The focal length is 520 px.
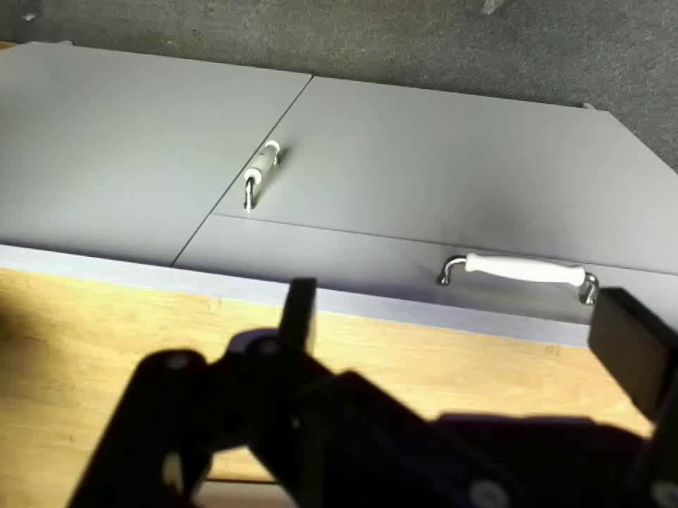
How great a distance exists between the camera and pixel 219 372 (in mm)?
119

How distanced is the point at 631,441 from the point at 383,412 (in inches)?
1.77

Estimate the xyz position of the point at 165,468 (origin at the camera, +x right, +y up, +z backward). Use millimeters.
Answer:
(-28, -34, -84)

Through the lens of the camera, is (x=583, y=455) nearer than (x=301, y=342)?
Yes

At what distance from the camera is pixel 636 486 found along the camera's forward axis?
0.229 ft

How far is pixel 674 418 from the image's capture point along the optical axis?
0.087 meters

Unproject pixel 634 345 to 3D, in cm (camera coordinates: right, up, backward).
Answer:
(7.6, -2.3, -13.1)

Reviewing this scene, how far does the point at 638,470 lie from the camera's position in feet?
0.239

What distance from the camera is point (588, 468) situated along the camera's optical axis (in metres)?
0.084

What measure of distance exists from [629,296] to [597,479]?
0.078m

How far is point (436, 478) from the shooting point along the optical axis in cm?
7.1

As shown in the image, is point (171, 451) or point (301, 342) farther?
point (301, 342)

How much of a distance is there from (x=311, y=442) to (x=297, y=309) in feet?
0.182

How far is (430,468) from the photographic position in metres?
0.073

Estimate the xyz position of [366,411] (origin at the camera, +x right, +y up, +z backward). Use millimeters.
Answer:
(5, -28, -90)

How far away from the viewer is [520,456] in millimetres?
87

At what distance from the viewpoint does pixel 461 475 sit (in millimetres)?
72

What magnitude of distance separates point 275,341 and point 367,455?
0.052 m

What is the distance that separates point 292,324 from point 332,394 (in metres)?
0.042
